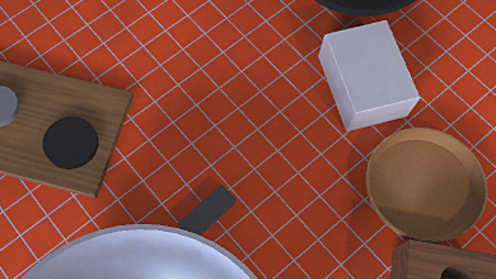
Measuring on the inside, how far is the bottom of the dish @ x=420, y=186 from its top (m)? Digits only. 0.012
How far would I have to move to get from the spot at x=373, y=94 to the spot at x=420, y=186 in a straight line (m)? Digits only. 0.088
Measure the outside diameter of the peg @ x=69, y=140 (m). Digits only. 0.047
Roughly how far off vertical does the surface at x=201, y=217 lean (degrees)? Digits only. 89
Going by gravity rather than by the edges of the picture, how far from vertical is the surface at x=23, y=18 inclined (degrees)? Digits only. 90
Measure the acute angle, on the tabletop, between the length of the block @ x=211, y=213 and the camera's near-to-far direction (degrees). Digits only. 41
